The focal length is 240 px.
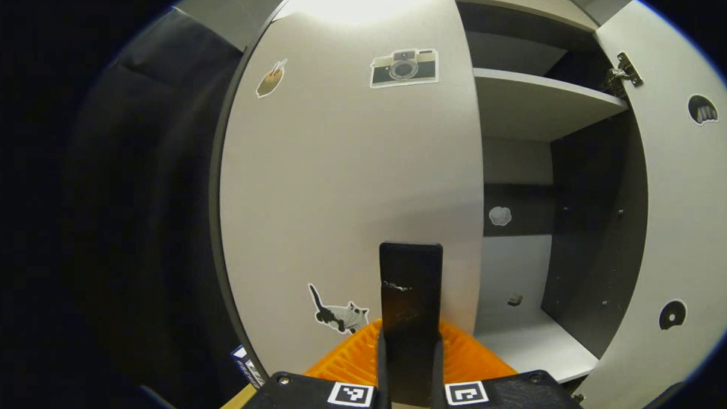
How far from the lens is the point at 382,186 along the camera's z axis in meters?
0.146

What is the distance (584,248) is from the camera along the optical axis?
0.264 meters

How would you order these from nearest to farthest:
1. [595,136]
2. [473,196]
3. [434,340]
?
1. [434,340]
2. [473,196]
3. [595,136]

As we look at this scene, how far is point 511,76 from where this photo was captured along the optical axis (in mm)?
182

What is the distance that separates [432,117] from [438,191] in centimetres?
5.5

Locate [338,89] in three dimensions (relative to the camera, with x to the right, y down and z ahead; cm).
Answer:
(-2.2, -9.5, 15.5)

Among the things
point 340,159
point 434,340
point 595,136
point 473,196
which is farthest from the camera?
point 595,136

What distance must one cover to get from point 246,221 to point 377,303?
0.125 metres

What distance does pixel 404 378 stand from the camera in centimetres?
10.7

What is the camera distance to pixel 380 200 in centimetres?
14.7

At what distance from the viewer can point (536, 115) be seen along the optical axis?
26.4 cm

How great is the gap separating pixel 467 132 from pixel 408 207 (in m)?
0.066

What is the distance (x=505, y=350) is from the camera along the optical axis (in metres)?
0.286

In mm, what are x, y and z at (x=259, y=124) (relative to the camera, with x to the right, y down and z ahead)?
(-90, -76, 177)

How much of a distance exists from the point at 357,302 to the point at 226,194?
0.150 meters

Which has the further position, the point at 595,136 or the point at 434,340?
the point at 595,136

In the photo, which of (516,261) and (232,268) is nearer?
(232,268)

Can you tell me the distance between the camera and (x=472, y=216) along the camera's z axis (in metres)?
0.131

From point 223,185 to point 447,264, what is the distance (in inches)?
7.77

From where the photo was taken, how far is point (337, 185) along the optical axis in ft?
0.504

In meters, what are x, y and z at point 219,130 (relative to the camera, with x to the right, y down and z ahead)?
(-0.144, -0.081, 0.193)

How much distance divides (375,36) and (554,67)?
1.378 ft
